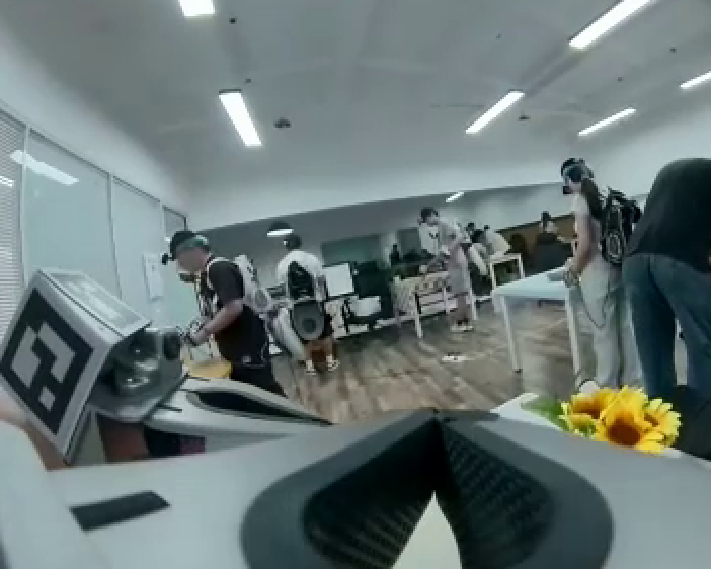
Comparing the spot at <669, 316> and the spot at <385, 470>, the smaller distance from the camera belongs to the spot at <385, 470>.
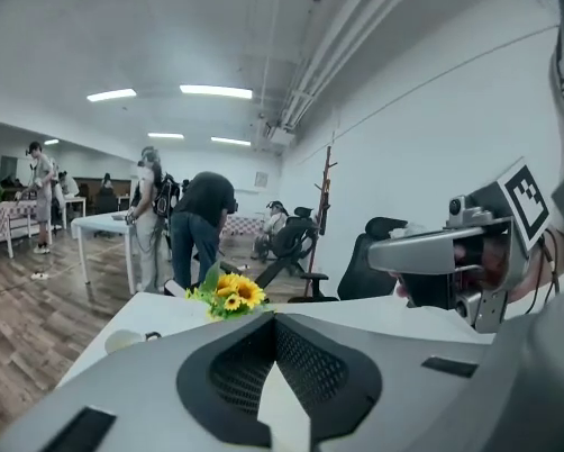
Comparing the spot at <269, 133> and the spot at <325, 261>, the smaller distance from the camera belongs to the spot at <325, 261>.
